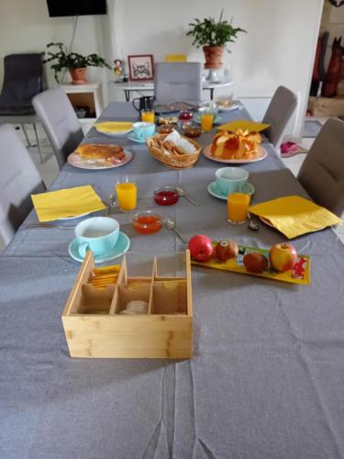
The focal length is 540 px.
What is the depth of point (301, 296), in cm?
124.0
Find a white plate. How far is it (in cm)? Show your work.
Location: (95, 162)
Edges: (68, 162), (131, 159)
Apparent size = √((131 − 68)² + (162 − 159)²) = 63 px
Actual size ≈ 22.0 cm
Distance = focal length × actual size ÷ apparent size = 540 × 22.0 ÷ 63 = 188.6 cm
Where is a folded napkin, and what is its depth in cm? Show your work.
Location: (66, 203)
Edges: (34, 207), (100, 199)
Apparent size = √((100 − 34)² + (207 − 199)²) = 66 px
Actual size ≈ 19.6 cm
Distance = focal length × actual size ÷ apparent size = 540 × 19.6 ÷ 66 = 160.4 cm
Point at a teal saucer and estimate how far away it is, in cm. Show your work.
Location: (104, 255)
Edges: (69, 253), (129, 246)
Apparent size = √((129 − 69)² + (253 − 246)²) = 60 px
Actual size ≈ 15.7 cm
Distance = focal length × actual size ÷ apparent size = 540 × 15.7 ÷ 60 = 141.3 cm
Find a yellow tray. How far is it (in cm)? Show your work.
Location: (269, 274)
Edges: (192, 258), (309, 273)
Apparent size = √((309 − 192)² + (273 − 258)²) = 118 px
Actual size ≈ 28.6 cm
Distance = focal length × actual size ÷ apparent size = 540 × 28.6 ÷ 118 = 130.9 cm
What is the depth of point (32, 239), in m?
1.45
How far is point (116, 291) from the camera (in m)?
1.15
